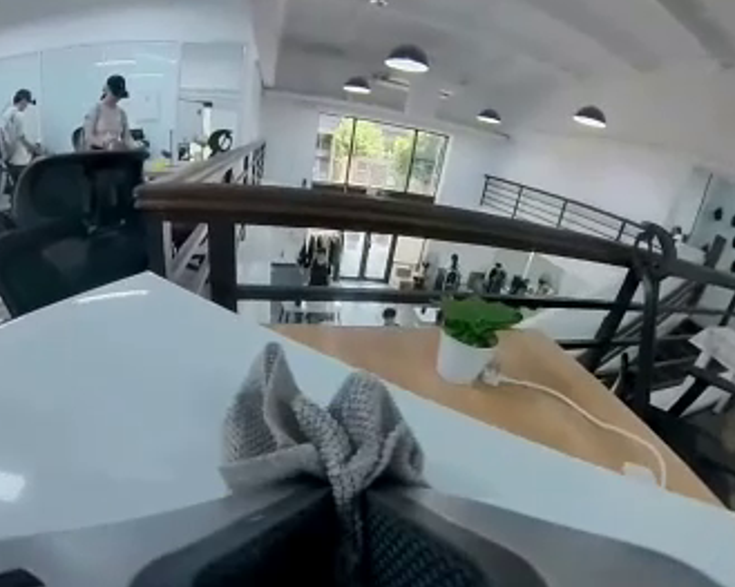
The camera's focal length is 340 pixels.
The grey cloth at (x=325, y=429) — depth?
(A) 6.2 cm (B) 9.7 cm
B
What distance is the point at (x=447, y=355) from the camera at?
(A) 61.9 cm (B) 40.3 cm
A
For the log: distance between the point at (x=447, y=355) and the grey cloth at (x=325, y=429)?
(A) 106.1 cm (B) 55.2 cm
B
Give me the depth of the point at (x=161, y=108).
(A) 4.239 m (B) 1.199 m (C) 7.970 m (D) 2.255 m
A
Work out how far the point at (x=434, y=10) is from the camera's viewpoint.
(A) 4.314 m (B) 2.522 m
A
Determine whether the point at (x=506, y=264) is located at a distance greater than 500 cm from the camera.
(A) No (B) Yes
B
